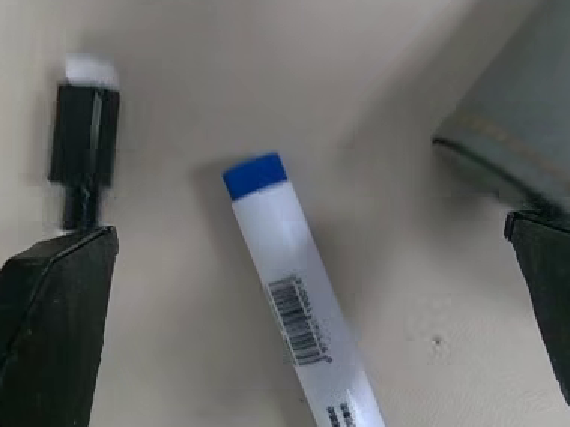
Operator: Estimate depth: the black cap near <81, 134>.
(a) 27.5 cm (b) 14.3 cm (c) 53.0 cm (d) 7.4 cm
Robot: b
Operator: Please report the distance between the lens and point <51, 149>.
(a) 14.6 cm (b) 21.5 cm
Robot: a
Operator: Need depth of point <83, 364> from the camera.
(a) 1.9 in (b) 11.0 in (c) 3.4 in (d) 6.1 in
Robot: c
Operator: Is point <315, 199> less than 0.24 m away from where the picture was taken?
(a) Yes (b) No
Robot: a
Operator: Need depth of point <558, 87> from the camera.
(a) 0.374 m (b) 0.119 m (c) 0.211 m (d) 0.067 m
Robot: b
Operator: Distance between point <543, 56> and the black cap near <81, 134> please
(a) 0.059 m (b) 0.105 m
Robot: b
